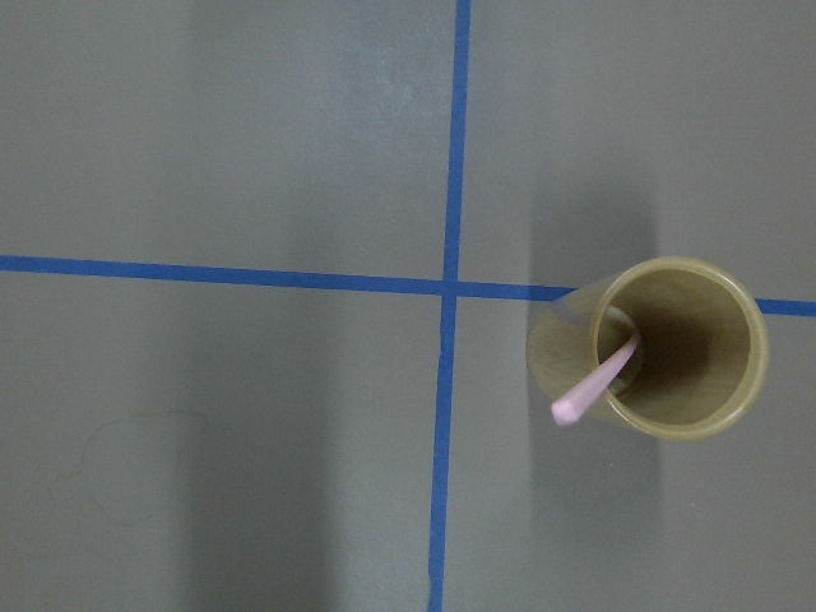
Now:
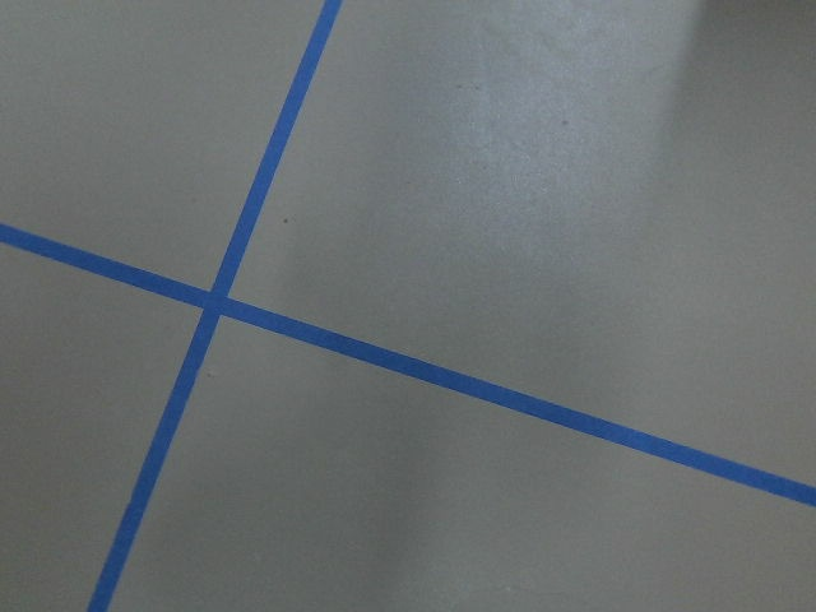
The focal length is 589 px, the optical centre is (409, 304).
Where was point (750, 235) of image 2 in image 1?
[278, 85]
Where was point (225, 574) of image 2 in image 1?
out of view
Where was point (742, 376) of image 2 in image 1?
[290, 202]
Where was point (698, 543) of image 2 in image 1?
[275, 343]
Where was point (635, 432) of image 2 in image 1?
[209, 269]
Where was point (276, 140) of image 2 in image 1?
out of view
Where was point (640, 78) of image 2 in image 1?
out of view
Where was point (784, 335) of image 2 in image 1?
[320, 160]
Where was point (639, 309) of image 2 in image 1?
[194, 169]
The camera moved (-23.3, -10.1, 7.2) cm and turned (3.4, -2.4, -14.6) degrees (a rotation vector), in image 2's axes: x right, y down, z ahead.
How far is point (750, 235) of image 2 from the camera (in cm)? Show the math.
Match in image 1: (278, 85)
Lens distortion: small
With the camera's turn undone = (278, 85) rotated by (-3.4, 2.4, 14.6) degrees = (359, 103)
Parallax in x = 359 − 750 = -391 px
Pixels from centre = 359 − 409 = -50 px
Depth = (focal length × move right − pixels from centre × move ahead) / parallax = (589 × (-23.3) − (-50) × 7.2) / (-391) = (-13723.7 − (-360)) / (-391) = -13363.7 / (-391) = 34.2 cm
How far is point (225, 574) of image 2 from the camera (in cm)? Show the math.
Match in image 1: out of view, so can't triangulate
Depth by eye ≈ 30.9 cm
